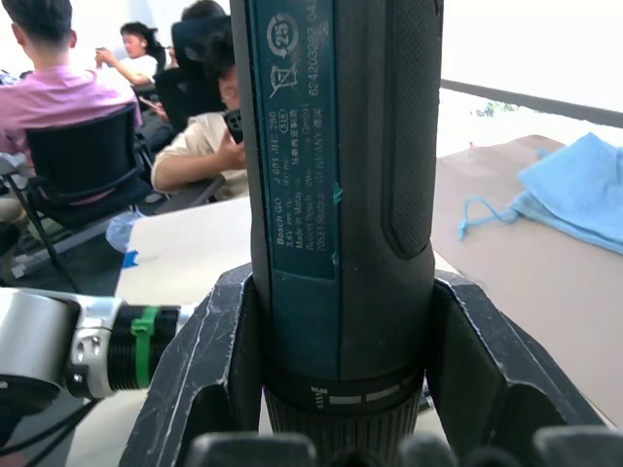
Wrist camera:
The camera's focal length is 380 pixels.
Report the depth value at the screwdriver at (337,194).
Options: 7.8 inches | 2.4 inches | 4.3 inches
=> 2.4 inches
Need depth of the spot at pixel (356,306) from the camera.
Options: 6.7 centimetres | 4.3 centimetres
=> 6.7 centimetres
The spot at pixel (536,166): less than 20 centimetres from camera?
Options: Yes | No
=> No
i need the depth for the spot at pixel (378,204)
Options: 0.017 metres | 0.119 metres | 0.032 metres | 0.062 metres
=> 0.062 metres
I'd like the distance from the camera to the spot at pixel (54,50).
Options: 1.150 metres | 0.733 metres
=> 1.150 metres
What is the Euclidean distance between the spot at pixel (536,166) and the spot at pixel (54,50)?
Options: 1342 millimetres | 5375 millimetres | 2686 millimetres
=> 1342 millimetres
